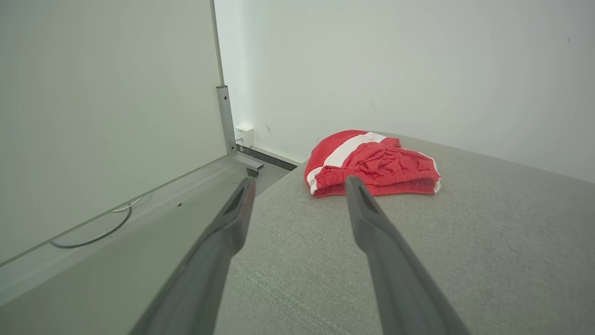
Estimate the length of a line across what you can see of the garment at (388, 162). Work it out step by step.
Real span: about 21.3 cm
Edge pixels: (307, 164), (434, 161)
Span in the image = sqrt((434 - 307)^2 + (164 - 161)^2) = 127 px
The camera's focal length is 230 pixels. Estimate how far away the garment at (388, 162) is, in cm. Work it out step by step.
Depth = focal length * real span / span in the image = 230 * 21.3 / 127 = 38.6 cm
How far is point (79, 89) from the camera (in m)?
0.550
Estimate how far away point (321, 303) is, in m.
0.224
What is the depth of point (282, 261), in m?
0.262
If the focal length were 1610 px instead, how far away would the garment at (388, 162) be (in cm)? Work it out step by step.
Depth = focal length * real span / span in the image = 1610 * 21.3 / 127 = 270.0 cm
